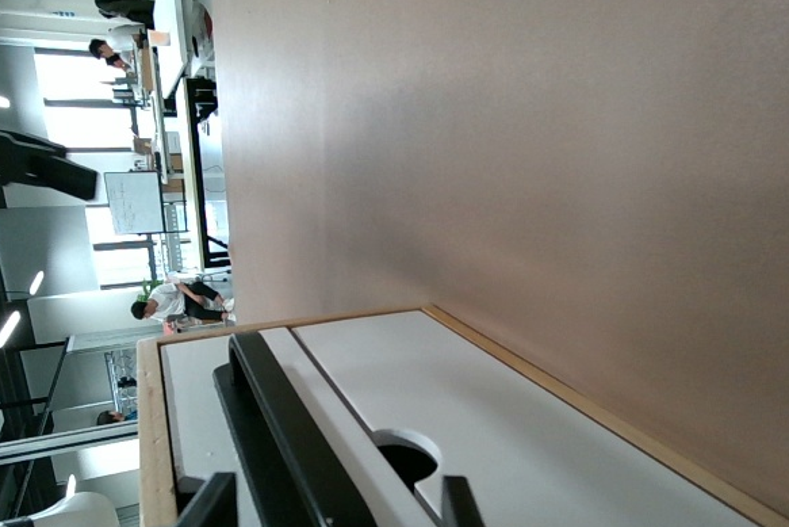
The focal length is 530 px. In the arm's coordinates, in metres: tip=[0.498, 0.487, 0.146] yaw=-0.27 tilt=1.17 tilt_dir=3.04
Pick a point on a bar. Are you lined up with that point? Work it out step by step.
Bar: at (298, 455)
Where the gripper would land if it went straight down: (664, 409)
Offset right in the image ≈ 0.002 m
Offset up in the image ≈ 0.020 m (measured in the arm's xy plane; from this camera angle, the point appears below the landing spot)
Image right, in the arm's axes = (cos(yaw), sin(yaw)) = (cos(-0.27), sin(-0.27)) = (0.964, -0.267)
Image up, in the arm's axes = (-sin(yaw), cos(yaw)) = (0.267, 0.964)
Move = offset right * image right + offset up * image up = 0.002 * (0.964, -0.267) + 0.020 * (0.267, 0.964) = (0.007, 0.019) m
New position = tip + move = (0.498, 0.487) + (0.007, 0.019) = (0.505, 0.506) m
Distance to move = sqrt(0.007^2 + 0.019^2) = 0.02025 m
Lined up (within 0.02 m)? 0.02025 >= 0.02, so no
